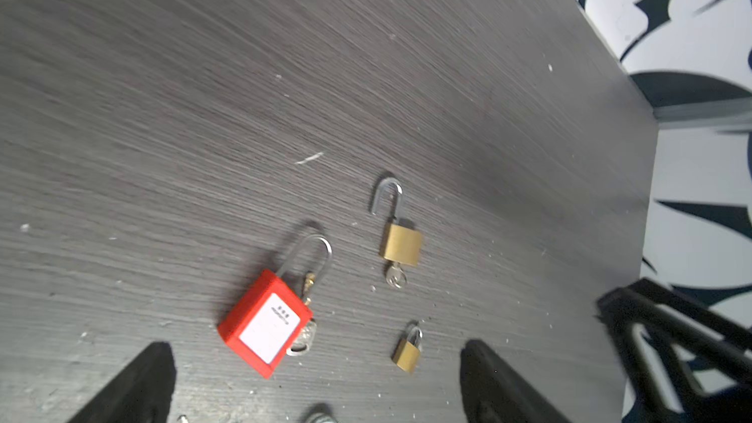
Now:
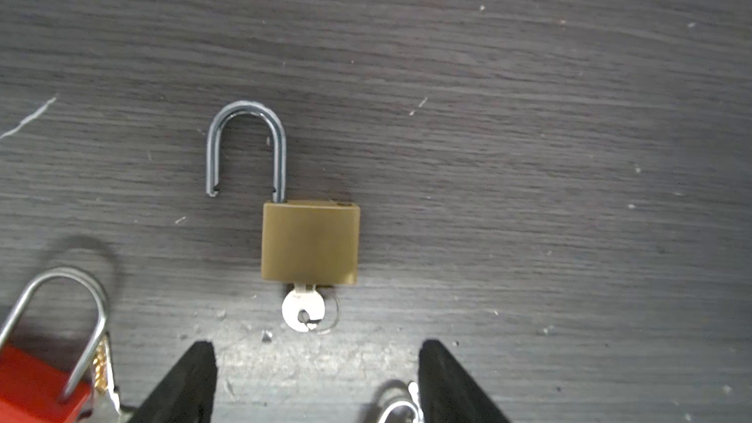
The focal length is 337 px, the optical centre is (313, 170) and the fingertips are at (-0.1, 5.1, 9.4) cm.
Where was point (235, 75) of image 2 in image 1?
[387, 165]
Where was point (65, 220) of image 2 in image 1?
[310, 212]
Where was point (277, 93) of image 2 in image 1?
[399, 177]
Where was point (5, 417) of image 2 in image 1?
[295, 302]
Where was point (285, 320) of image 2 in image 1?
[385, 281]
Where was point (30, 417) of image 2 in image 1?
[301, 306]
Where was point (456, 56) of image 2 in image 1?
[451, 181]
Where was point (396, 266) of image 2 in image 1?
[421, 264]
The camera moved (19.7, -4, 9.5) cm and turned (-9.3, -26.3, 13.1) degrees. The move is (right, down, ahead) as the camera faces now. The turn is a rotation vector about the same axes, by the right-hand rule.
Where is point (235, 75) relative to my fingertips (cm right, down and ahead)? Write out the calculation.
Same point in image 1: (387, 165)
Lens distortion: small
Without the rotation = (387, 165) rotated by (9.3, 26.3, -13.1) degrees = (574, 58)
Disparity in x = 574 - 235 = 339 px
Pixels from centre = 574 - 313 = 261 px
Depth = (focal length * move right - pixels from centre * move ahead) / disparity = (337 * 19.7 - 261 * 9.5) / 339 = (6638.9 - 2479.5) / 339 = 4159.4 / 339 = 12.3 cm
Right of the camera: about -2.8 cm
Down from the camera: about -3.2 cm
From the fingertips = (right, down, depth) - fingertips = (-2.8, -3.2, 12.3) - (-0.1, 5.1, 9.4) = (-2.7, -8.3, 2.9) cm
Between the fingers? no
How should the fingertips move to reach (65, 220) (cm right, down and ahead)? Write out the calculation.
Same point in image 1: (310, 212)
Lens distortion: small
Without the rotation = (310, 212) rotated by (9.3, 26.3, -13.1) degrees = (479, 138)
Disparity in x = 479 - 65 = 414 px
Pixels from centre = 479 - 313 = 166 px
Depth = (focal length * move right - pixels from centre * move ahead) / disparity = (337 * 19.7 - 166 * 9.5) / 414 = (6638.9 - 1577) / 414 = 5061.9 / 414 = 12.2 cm
Right of the camera = (x - centre x) * depth / focal length = (65 - 313) * 12.2 / 337 = -9.0 cm
Down from the camera = (y - centre y) * depth / focal length = (220 - 170) * 12.2 / 337 = 1.8 cm
From the fingertips = (right, down, depth) - fingertips = (-9.0, 1.8, 12.2) - (-0.1, 5.1, 9.4) = (-8.9, -3.3, 2.8) cm
Between the fingers? no
